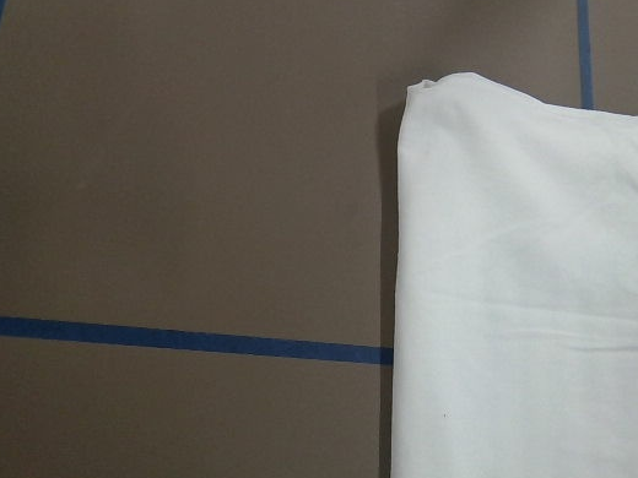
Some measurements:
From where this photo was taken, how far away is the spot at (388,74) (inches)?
14.9 inches
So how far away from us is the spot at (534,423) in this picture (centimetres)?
34.6 centimetres
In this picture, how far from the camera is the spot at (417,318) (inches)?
13.5 inches
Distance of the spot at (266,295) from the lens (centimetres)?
33.0 centimetres
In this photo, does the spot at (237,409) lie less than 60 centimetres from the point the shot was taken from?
Yes
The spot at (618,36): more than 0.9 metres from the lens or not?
No
